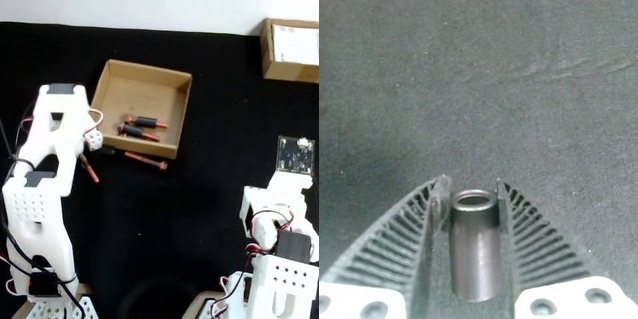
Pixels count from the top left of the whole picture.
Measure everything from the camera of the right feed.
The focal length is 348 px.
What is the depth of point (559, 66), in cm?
23.1
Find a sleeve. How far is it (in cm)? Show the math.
Pixel: (471, 242)
Opposite edges: (474, 190), (474, 302)
Size in the image = 302 - 190 = 112 px
True size ≈ 4.1 cm
Depth = focal length · true size / size in the image = 348 · 4.1 / 112 = 12.7 cm
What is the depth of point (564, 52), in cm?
23.4
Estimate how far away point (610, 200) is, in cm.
21.0
